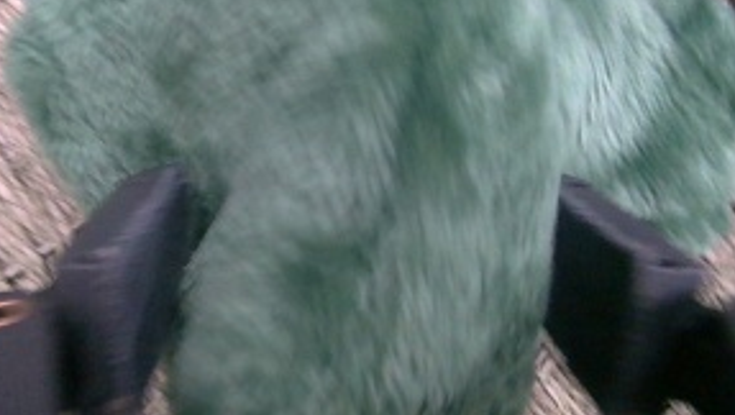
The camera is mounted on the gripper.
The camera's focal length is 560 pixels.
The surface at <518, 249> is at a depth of 0.08 m.
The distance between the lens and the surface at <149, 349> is 0.08 m.
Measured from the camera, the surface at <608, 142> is 0.10 m away.
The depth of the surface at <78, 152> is 0.09 m.
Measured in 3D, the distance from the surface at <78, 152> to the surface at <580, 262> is 0.08 m.
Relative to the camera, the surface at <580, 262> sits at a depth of 0.09 m.
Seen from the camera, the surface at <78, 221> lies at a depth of 0.15 m.
